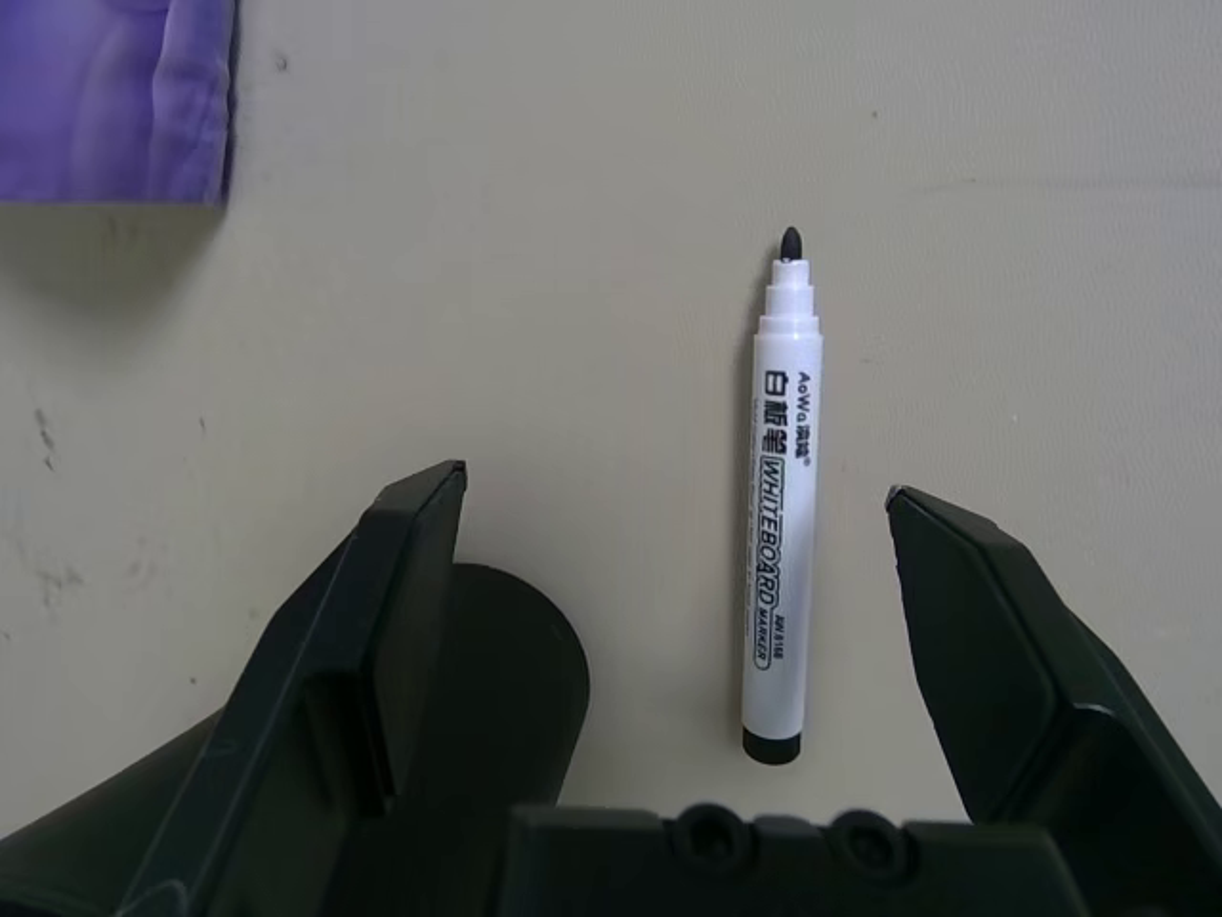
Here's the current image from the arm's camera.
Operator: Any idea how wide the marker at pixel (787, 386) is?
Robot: 1.4 cm
